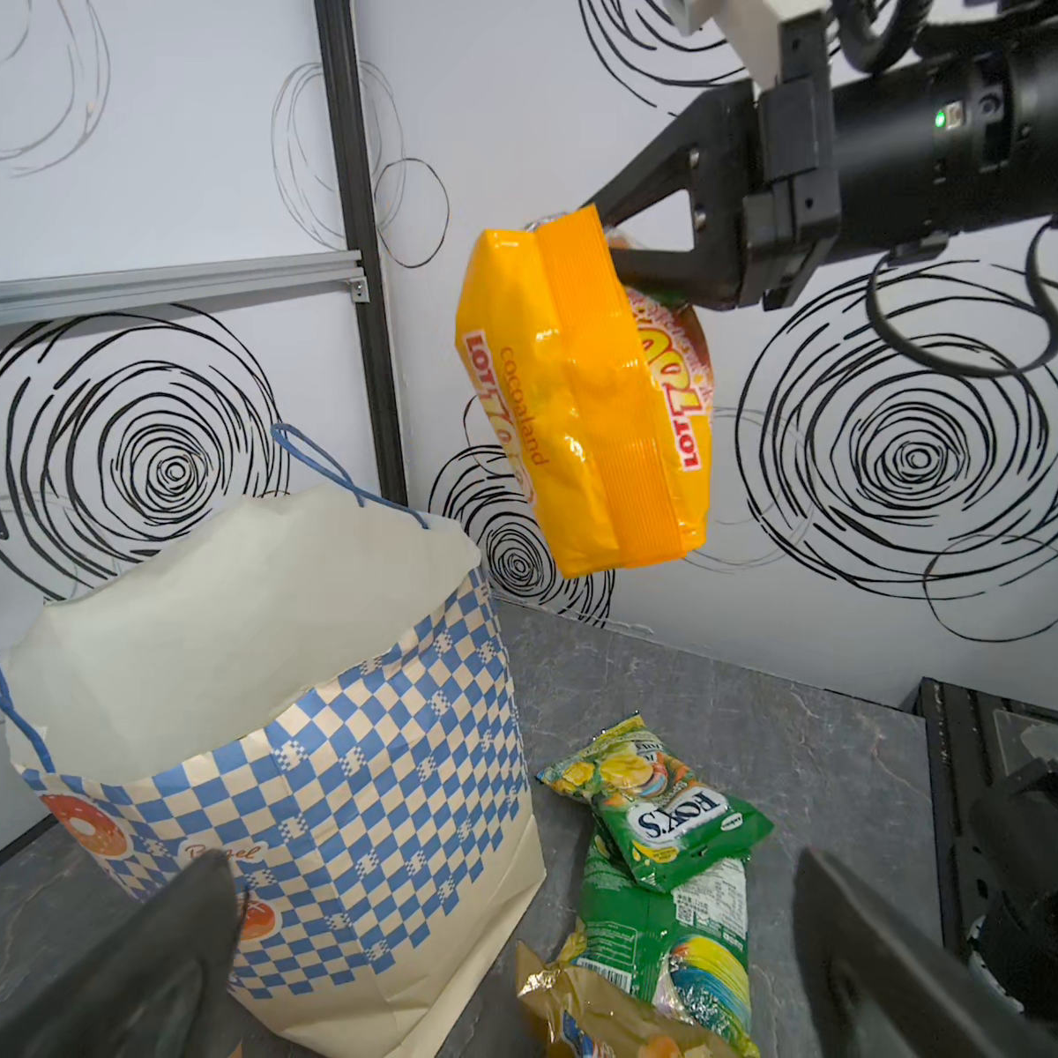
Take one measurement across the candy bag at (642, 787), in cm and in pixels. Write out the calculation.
Real size ≈ 14.4 cm
Endpoints: (596, 738), (713, 862)
Size in the image = sqrt((713 - 596)^2 + (862 - 738)^2) = 170 px
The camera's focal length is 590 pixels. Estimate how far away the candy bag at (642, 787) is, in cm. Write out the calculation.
Distance from the camera = focal length * real size / size in the image = 590 * 14.4 / 170 = 50.0 cm
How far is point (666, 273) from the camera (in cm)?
23.3
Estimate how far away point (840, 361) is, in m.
0.579
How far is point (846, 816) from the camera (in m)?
0.516
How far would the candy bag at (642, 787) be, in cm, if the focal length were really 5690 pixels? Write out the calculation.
Distance from the camera = focal length * real size / size in the image = 5690 * 14.4 / 170 = 482.0 cm
